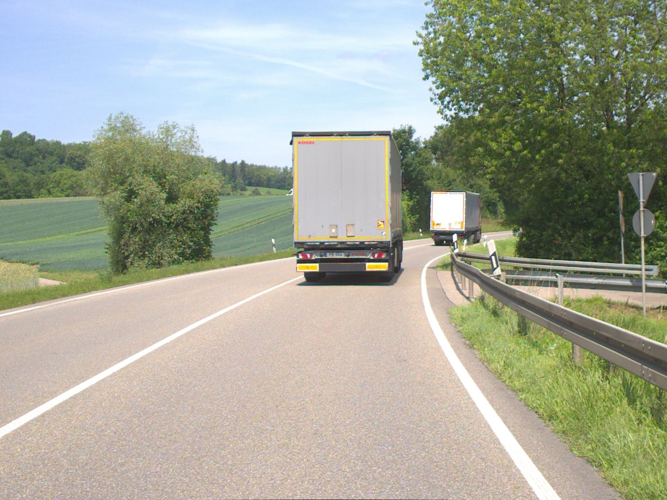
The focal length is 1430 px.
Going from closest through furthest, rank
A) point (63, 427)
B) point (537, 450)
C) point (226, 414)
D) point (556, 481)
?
point (556, 481), point (537, 450), point (63, 427), point (226, 414)

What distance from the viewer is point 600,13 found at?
44.5 meters

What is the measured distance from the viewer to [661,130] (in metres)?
47.1

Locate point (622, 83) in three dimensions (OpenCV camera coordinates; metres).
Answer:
(9.03, -5.18, 44.66)

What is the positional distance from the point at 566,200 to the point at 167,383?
35981 mm

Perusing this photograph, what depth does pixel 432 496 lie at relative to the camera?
8217 mm

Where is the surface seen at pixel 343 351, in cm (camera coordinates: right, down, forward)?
(12, 125, 1770)

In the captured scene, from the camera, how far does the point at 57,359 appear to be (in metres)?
16.6

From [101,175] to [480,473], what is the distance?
71.9 metres

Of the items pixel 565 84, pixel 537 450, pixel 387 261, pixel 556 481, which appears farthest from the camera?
pixel 565 84

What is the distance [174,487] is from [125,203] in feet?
222

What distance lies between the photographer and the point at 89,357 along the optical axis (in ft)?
55.3

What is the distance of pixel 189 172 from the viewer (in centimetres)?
7801

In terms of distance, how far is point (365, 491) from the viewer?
836cm

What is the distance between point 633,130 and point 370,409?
37.6m

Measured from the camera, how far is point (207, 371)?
1514cm

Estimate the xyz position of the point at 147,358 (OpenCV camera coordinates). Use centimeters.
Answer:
(-217, 125, 1668)

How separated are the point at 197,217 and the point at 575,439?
67.5 m

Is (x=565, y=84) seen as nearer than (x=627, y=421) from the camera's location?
No

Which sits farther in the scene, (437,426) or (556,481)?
(437,426)

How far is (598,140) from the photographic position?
49711mm

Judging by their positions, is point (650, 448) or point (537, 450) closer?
point (650, 448)

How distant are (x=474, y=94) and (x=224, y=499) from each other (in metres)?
42.5
